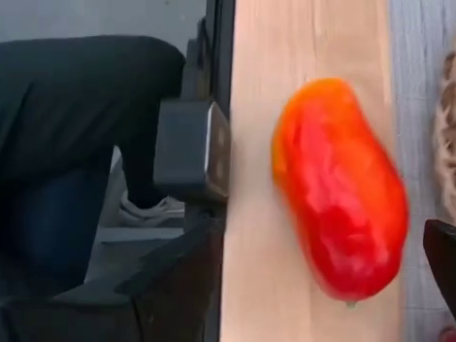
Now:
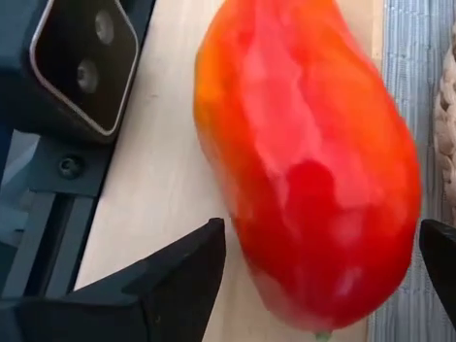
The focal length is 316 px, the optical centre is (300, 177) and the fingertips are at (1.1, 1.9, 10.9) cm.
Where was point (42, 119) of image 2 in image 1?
[191, 195]
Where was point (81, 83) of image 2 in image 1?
[218, 174]
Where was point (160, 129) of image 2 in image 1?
[251, 180]
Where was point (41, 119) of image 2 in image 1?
[190, 195]
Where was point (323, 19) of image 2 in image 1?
[346, 119]
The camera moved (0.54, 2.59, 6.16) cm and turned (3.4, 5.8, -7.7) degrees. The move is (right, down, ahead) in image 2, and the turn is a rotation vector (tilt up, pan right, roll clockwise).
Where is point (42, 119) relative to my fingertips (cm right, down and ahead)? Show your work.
Match in image 1: (191, 195)
Lens distortion: small
Without the rotation = (191, 195) rotated by (-3.4, -5.8, 7.7) degrees = (151, 197)
Shift in x = 151 - 42 = 109 px
Pixels from centre = 151 - 300 = -149 px
Depth = (focal length * move right - pixels from centre * move ahead) / shift = (316 * 0.54 - (-149) * 6.16) / 109 = (170.64 - (-917.84)) / 109 = 1088.48 / 109 = 10.0 cm
Right of the camera: about -8.3 cm
Down from the camera: about -1.9 cm
Offset = (right, down, depth) - fingertips = (-8.3, -1.9, 10.0) - (1.1, 1.9, 10.9) = (-9.4, -3.8, -0.9) cm
Between the fingers? no
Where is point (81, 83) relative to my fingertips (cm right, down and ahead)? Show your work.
Match in image 1: (218, 174)
Lens distortion: small
Without the rotation = (218, 174) rotated by (-3.4, -5.8, 7.7) degrees = (183, 179)
Shift in x = 183 - 81 = 102 px
Pixels from centre = 183 - 300 = -117 px
Depth = (focal length * move right - pixels from centre * move ahead) / shift = (316 * 0.54 - (-117) * 6.16) / 102 = (170.64 - (-720.72)) / 102 = 891.36 / 102 = 8.7 cm
Right of the camera = (x - centre x) * depth / focal length = (81 - 300) * 8.7 / 316 = -6.0 cm
Down from the camera = (y - centre y) * depth / focal length = (83 - 177) * 8.7 / 316 = -2.6 cm
Offset = (right, down, depth) - fingertips = (-6.0, -2.6, 8.7) - (1.1, 1.9, 10.9) = (-7.1, -4.5, -2.2) cm
Between the fingers? no
